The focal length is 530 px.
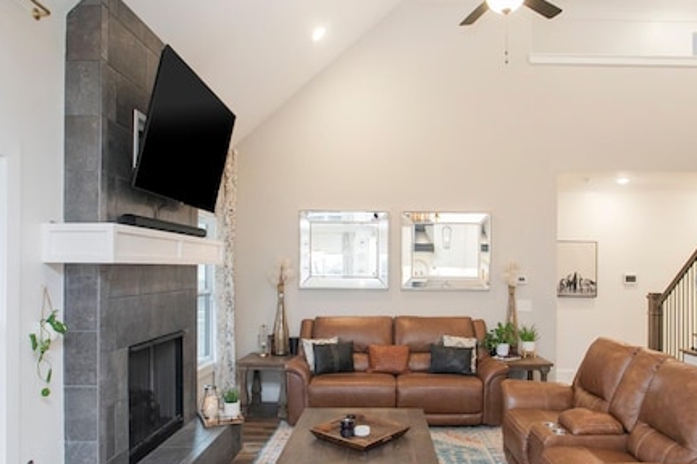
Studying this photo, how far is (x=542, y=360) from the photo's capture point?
517 cm

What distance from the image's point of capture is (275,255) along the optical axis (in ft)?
19.6

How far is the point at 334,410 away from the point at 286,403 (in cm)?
137

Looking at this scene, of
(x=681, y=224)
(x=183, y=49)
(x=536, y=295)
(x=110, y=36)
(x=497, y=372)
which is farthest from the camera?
(x=681, y=224)

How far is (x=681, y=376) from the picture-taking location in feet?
8.71

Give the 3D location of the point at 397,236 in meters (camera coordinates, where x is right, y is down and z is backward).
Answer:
(0.56, 0.05, -5.88)

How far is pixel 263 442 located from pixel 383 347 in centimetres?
147

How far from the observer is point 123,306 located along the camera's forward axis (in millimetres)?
3056

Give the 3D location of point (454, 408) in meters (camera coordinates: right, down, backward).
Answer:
(0.97, 1.62, -4.69)

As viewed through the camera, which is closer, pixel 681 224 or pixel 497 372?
pixel 497 372

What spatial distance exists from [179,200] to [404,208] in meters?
2.95

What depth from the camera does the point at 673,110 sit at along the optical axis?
227 inches

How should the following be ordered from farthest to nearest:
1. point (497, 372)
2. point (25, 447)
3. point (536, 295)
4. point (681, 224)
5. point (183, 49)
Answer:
point (681, 224)
point (536, 295)
point (497, 372)
point (183, 49)
point (25, 447)

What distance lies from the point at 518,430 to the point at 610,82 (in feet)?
13.9

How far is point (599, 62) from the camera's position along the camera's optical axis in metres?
5.82

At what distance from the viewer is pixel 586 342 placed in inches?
265

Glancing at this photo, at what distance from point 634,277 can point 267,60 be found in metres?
5.37

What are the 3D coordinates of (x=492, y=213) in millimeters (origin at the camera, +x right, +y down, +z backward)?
(1617, -201, -5826)

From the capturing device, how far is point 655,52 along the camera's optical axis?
23.8 ft

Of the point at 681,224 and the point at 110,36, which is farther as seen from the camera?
the point at 681,224

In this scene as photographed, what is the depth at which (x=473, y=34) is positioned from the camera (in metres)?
5.95

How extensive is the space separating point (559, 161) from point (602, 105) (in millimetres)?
797

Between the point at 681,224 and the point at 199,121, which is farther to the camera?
the point at 681,224
